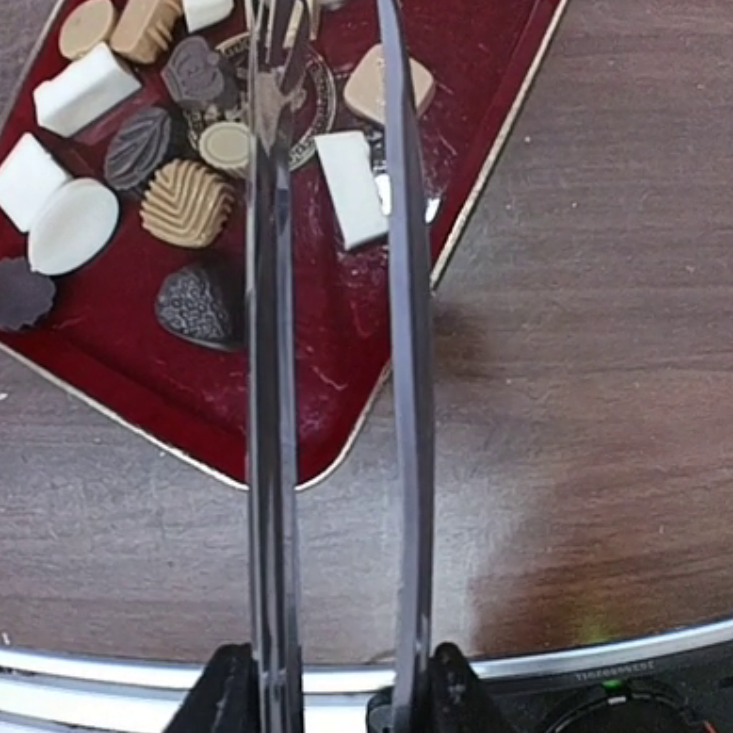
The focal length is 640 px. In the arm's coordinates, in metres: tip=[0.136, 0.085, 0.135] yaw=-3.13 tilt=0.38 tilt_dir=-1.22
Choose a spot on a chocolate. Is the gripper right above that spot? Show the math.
Chocolate: at (14, 296)
Where the gripper would land: (386, 462)
Offset right in the picture ≈ -0.130 m
Offset up in the picture ≈ 0.062 m
Picture right, in the arm's axes = (cos(yaw), sin(yaw)) = (cos(-3.13), sin(-3.13)) = (-1.000, -0.012)
Picture up, in the arm's axes = (-sin(yaw), cos(yaw)) = (0.012, -1.000)
Move = offset right × picture right + offset up × picture up = -0.130 × (-1.000, -0.012) + 0.062 × (0.012, -1.000) = (0.131, -0.060) m
Target = tip + move = (0.136, 0.085) + (0.131, -0.060) = (0.267, 0.025) m
Distance to move = √(0.131² + (-0.060)²) = 0.144 m
Lined up (within 0.02 m)? 0.144 ≥ 0.02, so no
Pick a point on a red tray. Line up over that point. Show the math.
Red tray: at (483, 4)
Where the gripper would land: (386, 462)
Offset right in the picture ≈ 0.039 m
Offset up in the picture ≈ 0.162 m
Picture right, in the arm's axes = (cos(yaw), sin(yaw)) = (cos(-3.13), sin(-3.13)) = (-1.000, -0.012)
Picture up, in the arm's axes = (-sin(yaw), cos(yaw)) = (0.012, -1.000)
Move = offset right × picture right + offset up × picture up = 0.039 × (-1.000, -0.012) + 0.162 × (0.012, -1.000) = (-0.037, -0.162) m
Target = tip + move = (0.136, 0.085) + (-0.037, -0.162) = (0.099, -0.077) m
Distance to move = √((-0.037)² + (-0.162)²) = 0.166 m
Lined up already (within 0.02 m)? 0.166 ≥ 0.02, so no
